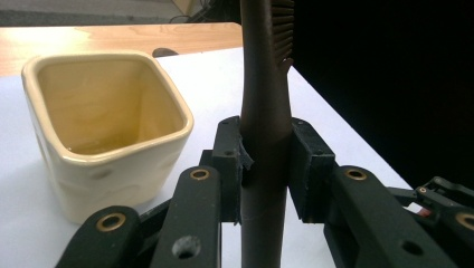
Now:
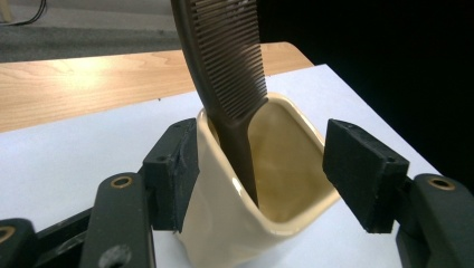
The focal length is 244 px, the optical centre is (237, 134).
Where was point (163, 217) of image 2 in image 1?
on the gripper
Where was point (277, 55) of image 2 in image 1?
[221, 34]
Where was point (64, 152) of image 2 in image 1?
out of view
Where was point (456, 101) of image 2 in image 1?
[410, 83]
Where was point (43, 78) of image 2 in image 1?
out of view
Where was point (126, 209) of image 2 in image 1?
on the gripper
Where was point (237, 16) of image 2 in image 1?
out of view
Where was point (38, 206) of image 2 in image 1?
out of view
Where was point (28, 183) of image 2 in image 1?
out of view
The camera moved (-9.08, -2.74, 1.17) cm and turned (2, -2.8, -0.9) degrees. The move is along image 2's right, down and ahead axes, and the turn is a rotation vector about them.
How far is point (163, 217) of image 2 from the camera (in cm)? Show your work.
In image 1: it moves with the camera, so can't triangulate
Depth by eye: about 7.4 cm
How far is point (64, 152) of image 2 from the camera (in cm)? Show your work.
In image 1: out of view, so can't triangulate
Depth by eye: about 20.0 cm
